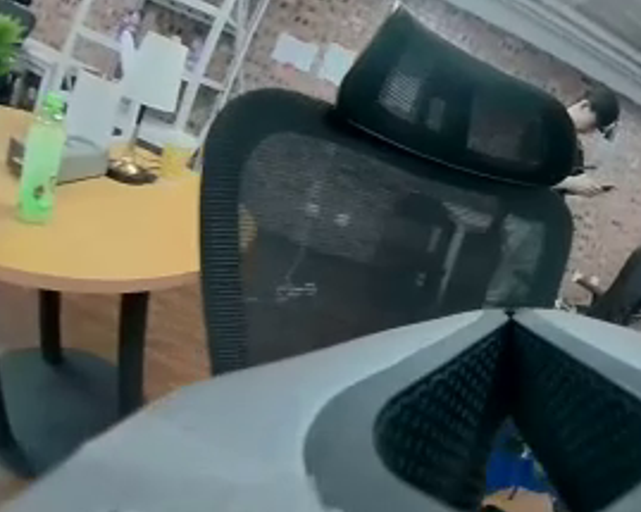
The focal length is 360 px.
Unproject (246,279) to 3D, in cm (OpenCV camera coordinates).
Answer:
(-6.5, 2.2, 35.6)

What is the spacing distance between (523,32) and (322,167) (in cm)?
294.4

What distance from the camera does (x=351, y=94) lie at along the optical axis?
1.013 ft

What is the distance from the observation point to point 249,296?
0.361 m

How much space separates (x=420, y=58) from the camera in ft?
1.062

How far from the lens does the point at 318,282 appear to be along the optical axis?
38.5cm

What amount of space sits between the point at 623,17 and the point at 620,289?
2523 mm

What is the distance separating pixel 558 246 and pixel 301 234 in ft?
1.310

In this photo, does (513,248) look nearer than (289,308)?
No

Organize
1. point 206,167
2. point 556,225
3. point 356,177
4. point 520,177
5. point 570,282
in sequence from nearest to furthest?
point 206,167, point 356,177, point 520,177, point 556,225, point 570,282

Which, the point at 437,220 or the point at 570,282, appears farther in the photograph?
the point at 570,282

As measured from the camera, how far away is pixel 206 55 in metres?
2.045

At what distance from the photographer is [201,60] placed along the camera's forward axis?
6.746 ft

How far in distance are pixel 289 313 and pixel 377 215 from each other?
129 millimetres

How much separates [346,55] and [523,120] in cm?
245.7

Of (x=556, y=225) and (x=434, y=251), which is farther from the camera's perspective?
(x=556, y=225)

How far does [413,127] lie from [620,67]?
3329 mm

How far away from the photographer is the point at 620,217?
2637 millimetres

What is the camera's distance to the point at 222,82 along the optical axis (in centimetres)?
258.8

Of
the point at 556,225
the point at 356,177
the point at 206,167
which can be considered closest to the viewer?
the point at 206,167

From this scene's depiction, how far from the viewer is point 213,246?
0.336 meters

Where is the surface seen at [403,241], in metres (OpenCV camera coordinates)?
(0.089, -0.014, 0.405)

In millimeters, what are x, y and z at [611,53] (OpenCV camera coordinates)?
(2230, -1546, 1900)
